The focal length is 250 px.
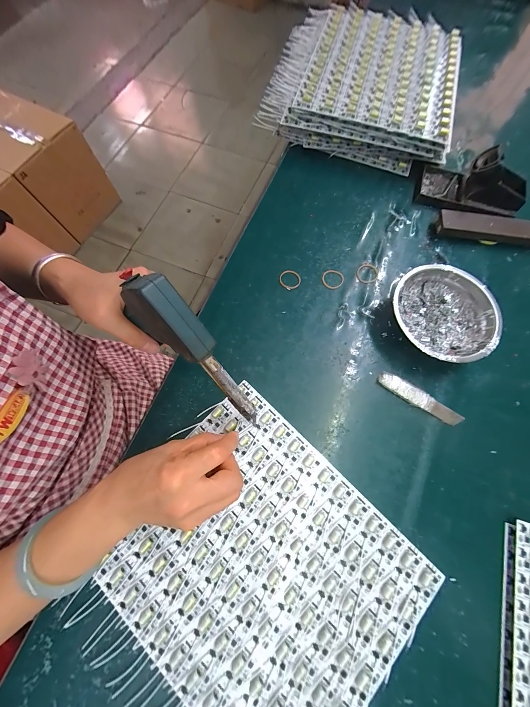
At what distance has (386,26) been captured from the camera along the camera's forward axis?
0.471 meters

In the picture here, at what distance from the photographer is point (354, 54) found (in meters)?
0.617

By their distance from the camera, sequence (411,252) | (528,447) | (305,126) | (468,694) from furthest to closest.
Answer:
(305,126)
(411,252)
(528,447)
(468,694)

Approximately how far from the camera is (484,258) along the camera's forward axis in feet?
1.220

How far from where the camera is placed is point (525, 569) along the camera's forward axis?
0.251 metres

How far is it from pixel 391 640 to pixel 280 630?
4.19 inches

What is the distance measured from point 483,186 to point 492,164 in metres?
0.026

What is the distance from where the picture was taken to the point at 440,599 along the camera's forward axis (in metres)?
0.251

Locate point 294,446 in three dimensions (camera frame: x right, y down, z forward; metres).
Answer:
(0.034, 0.105, 0.284)

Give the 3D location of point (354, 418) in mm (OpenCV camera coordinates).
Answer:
(108, 77, 301)

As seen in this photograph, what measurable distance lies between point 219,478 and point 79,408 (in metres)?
0.169

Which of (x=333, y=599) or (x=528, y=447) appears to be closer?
(x=333, y=599)

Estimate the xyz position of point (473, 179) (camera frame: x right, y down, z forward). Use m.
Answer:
(0.303, -0.254, 0.366)

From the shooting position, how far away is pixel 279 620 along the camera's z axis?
0.801 feet

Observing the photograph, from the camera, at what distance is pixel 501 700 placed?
0.230 m

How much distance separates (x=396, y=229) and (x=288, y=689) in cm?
55.0

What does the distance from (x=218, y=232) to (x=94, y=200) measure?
563 mm

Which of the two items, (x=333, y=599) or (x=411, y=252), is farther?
(x=411, y=252)

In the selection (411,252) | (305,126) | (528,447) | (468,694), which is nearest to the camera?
(468,694)

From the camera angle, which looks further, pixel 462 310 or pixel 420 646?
pixel 462 310

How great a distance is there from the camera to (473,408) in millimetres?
307

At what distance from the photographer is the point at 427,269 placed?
324 mm

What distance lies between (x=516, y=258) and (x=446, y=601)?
1.470ft
